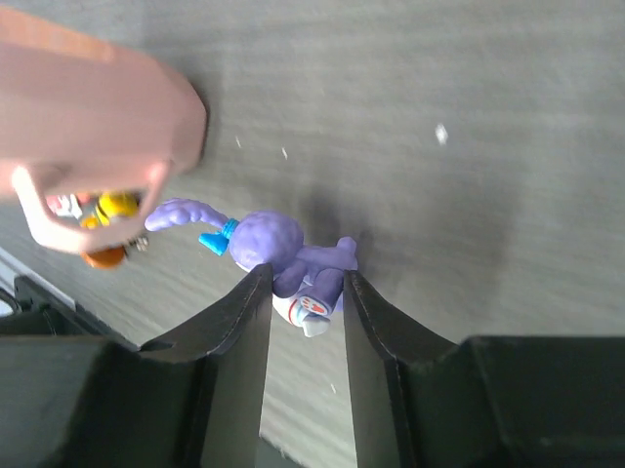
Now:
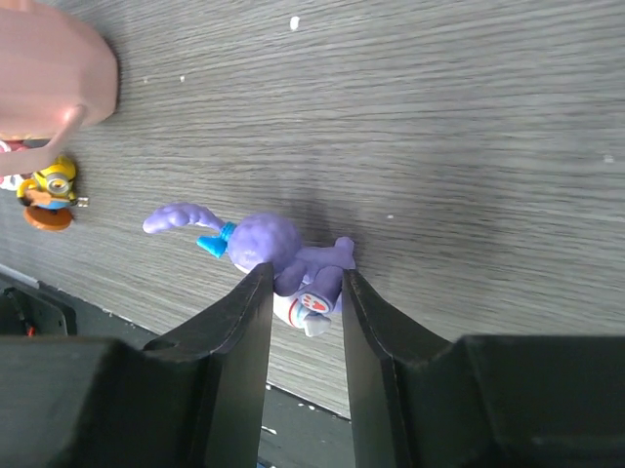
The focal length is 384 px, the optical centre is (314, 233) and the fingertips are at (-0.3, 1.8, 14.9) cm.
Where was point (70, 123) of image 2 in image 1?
[158, 179]
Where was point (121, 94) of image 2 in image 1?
[206, 146]
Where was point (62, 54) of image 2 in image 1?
[160, 109]
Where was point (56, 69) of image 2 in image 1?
[152, 126]
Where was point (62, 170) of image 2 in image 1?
[126, 209]
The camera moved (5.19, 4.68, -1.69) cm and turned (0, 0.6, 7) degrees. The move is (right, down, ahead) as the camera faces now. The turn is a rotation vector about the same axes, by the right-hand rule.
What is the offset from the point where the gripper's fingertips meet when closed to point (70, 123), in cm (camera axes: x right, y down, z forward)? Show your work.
Match in image 1: (158, 179)
Lens distortion: small
Without the rotation = (158, 179) rotated by (0, -0.6, -7) degrees = (148, 199)
Disparity in x = 148 - 70 = 78 px
Pixels from centre = 148 - 314 = -166 px
Depth = (focal length * move right - pixels from centre * move ahead) / disparity = (384 * 5.19 - (-166) * (-1.69)) / 78 = (1992.96 - 280.54) / 78 = 1712.42 / 78 = 22.0 cm
Right of the camera: about -14.2 cm
Down from the camera: about -6.4 cm
From the fingertips = (right, down, depth) - fingertips = (-14.2, -6.4, 22.0) - (-0.3, 1.8, 14.9) = (-13.9, -8.2, 7.1) cm
Between the fingers? no
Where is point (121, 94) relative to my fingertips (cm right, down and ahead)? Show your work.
Match in image 1: (206, 146)
Lens distortion: small
Without the rotation = (206, 146) rotated by (0, -0.6, -7) degrees = (192, 160)
Disparity in x = 192 - 121 = 71 px
Pixels from centre = 192 - 314 = -122 px
Depth = (focal length * move right - pixels from centre * move ahead) / disparity = (384 * 5.19 - (-122) * (-1.69)) / 71 = (1992.96 - 206.18) / 71 = 1786.78 / 71 = 25.2 cm
Right of the camera = (x - centre x) * depth / focal length = (121 - 314) * 25.2 / 384 = -12.7 cm
Down from the camera = (y - centre y) * depth / focal length = (94 - 233) * 25.2 / 384 = -9.1 cm
From the fingertips = (right, down, depth) - fingertips = (-12.7, -9.1, 25.2) - (-0.3, 1.8, 14.9) = (-12.4, -10.9, 10.3) cm
Between the fingers? no
